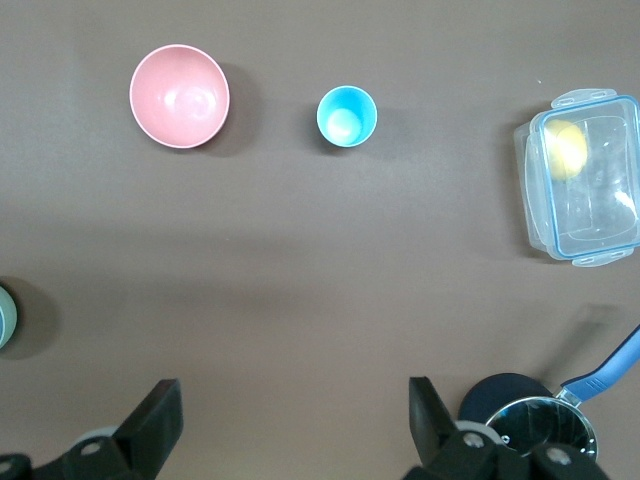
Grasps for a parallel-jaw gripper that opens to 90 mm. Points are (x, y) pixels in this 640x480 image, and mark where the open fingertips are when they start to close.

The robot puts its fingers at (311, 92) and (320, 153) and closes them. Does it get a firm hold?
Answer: No

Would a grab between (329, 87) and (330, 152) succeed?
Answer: Yes

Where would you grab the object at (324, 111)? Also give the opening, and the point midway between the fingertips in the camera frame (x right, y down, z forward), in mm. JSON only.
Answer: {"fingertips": [[352, 85], [365, 149]], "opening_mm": 90, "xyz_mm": [51, -174, 542]}

